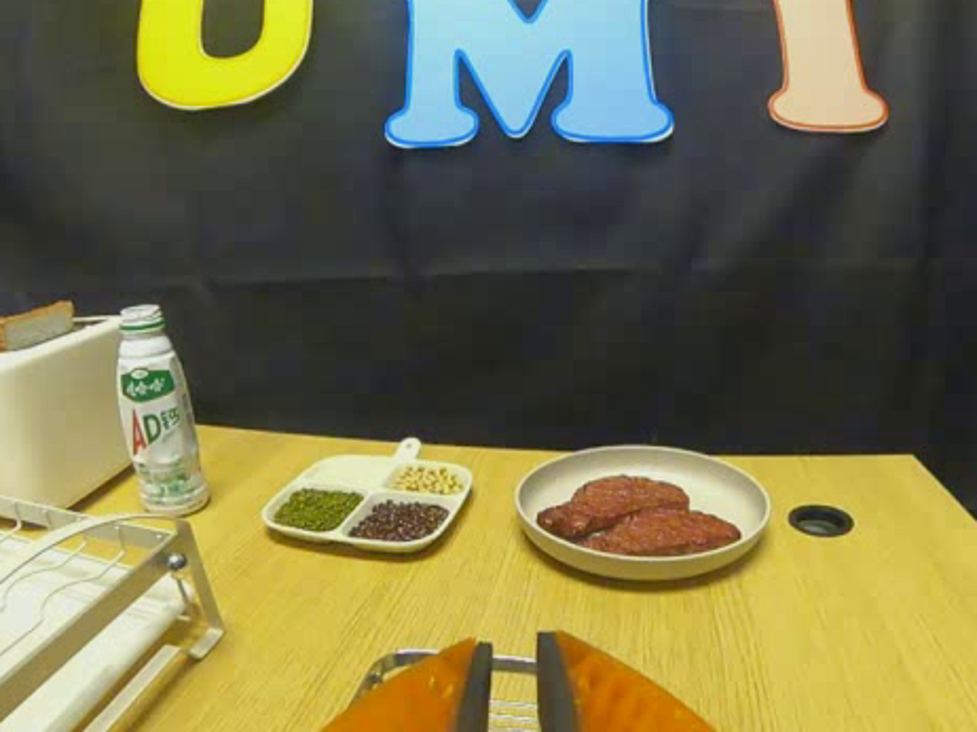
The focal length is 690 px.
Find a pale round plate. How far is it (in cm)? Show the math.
Location: (726, 493)
Opposite edges: (519, 514), (770, 514)
Apparent size = 770 - 519 = 251 px
Actual size ~ 20.0 cm
Distance from the camera = focal length * actual size / apparent size = 690 * 20.0 / 251 = 55.0 cm
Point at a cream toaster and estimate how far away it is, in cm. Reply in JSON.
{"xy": [30, 398], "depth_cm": 46.4}
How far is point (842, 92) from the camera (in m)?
0.72
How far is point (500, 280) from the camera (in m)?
0.81
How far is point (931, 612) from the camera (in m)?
0.38
